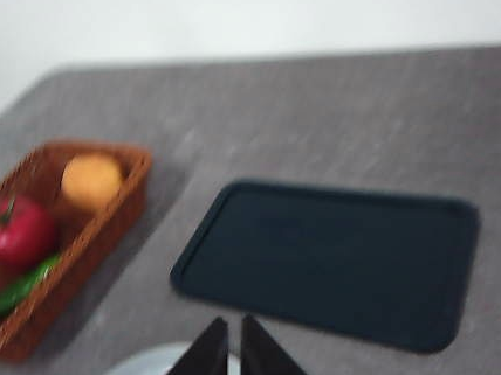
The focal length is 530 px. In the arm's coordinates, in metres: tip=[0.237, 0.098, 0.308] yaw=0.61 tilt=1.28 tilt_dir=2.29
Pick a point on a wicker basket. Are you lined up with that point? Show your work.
Wicker basket: pixel (88, 237)
Where the gripper would land if lowered straight down: below the image
Offset right in the image ≈ -0.218 m
Offset up in the image ≈ 0.311 m
Image right, in the arm's axes = (cos(yaw), sin(yaw)) = (cos(0.61), sin(0.61)) = (0.820, 0.573)
Image up, in the arm's axes = (-sin(yaw), cos(yaw)) = (-0.573, 0.820)
Move = offset right * image right + offset up * image up = -0.218 * (0.820, 0.573) + 0.311 * (-0.573, 0.820) = (-0.357, 0.130) m
Goal = tip + move = (0.237, 0.098) + (-0.357, 0.130) = (-0.120, 0.228) m
Distance to move = sqrt((-0.357)^2 + 0.130^2) = 0.380 m
Lined up (within 0.02 m)? 0.380 >= 0.02, so no
